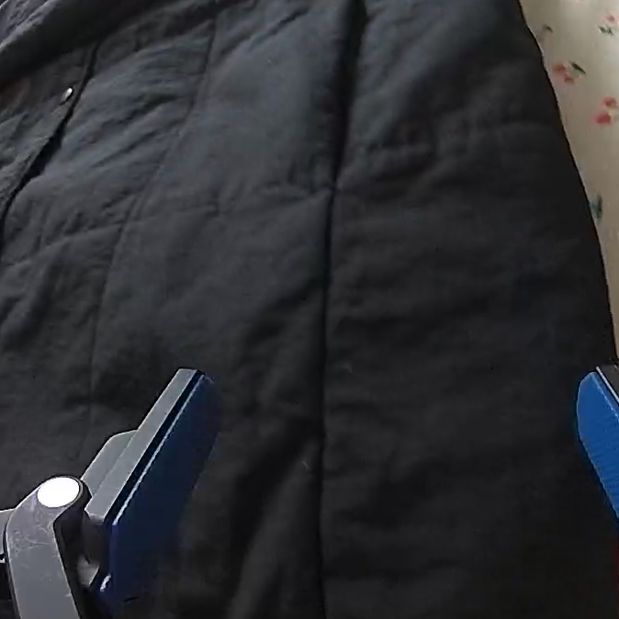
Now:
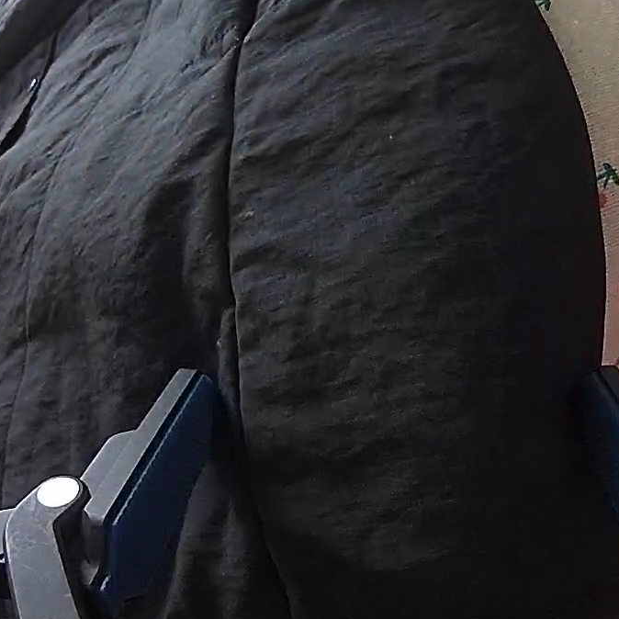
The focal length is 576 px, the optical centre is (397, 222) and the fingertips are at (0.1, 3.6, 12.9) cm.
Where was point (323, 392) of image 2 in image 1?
[398, 520]
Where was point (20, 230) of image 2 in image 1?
[80, 289]
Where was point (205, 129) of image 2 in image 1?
[303, 276]
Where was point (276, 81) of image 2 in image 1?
[373, 247]
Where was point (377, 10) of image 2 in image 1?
[465, 196]
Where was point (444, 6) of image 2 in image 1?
[524, 211]
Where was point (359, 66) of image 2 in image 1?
[449, 258]
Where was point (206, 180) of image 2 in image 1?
[304, 327]
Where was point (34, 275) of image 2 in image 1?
[103, 346]
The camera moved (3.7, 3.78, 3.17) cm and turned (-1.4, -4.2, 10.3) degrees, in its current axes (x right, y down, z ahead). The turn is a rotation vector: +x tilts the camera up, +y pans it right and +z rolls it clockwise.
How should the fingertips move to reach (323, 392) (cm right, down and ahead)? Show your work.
In image 1: (398, 520)
Lens distortion: large, but it mostly cancels out here
Without the rotation = (398, 520) rotated by (1.4, 4.2, -10.3) degrees = (492, 496)
Disparity in x = 492 - 323 = 169 px
Pixels from centre = 492 - 397 = 95 px
Depth = (focal length * move right - pixels from centre * move ahead) / disparity = (576 * 3.7 - 95 * 3.17) / 169 = (2131.2 - 301.15) / 169 = 1830.05 / 169 = 10.8 cm
Right of the camera ~ -1.5 cm
Down from the camera ~ 3.3 cm
Offset = (right, down, depth) - fingertips = (-1.5, 3.3, 10.8) - (0.1, 3.6, 12.9) = (-1.6, -0.3, -2.1) cm
Would closing now pinch that exact spot? yes
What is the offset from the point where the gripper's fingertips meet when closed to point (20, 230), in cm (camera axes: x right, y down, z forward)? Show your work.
In image 1: (80, 289)
Lens distortion: too large to triangulate
Estimated depth ~ 19.2 cm
Right of the camera ~ -14.9 cm
Down from the camera ~ 0.3 cm
Offset = (right, down, depth) - fingertips = (-14.9, 0.3, 19.2) - (0.1, 3.6, 12.9) = (-15.0, -3.3, 6.3) cm
Would closing now pinch that exact spot? no
